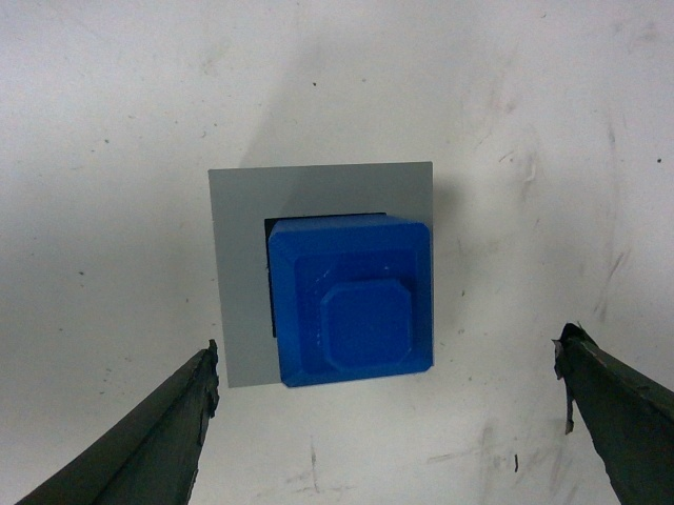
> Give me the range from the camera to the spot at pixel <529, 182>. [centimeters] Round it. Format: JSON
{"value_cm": 26}
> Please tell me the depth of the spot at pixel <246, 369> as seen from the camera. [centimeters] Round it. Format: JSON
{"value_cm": 17}
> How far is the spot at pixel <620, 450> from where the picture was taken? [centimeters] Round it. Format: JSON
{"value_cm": 8}
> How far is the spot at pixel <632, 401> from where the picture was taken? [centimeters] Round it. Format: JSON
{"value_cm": 8}
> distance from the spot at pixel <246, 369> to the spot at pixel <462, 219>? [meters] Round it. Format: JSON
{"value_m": 0.16}
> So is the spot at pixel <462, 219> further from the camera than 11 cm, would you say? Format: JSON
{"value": true}
